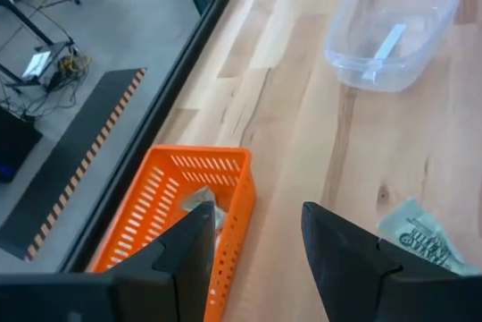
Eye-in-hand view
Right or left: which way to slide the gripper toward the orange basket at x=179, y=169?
left
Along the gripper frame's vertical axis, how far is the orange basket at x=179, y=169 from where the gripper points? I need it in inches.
down: 2.0
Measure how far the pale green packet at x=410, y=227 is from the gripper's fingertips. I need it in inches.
5.6
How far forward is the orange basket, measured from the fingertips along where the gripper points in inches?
7.1
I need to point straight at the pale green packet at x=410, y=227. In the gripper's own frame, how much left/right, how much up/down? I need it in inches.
right: 4.3, down: 2.1
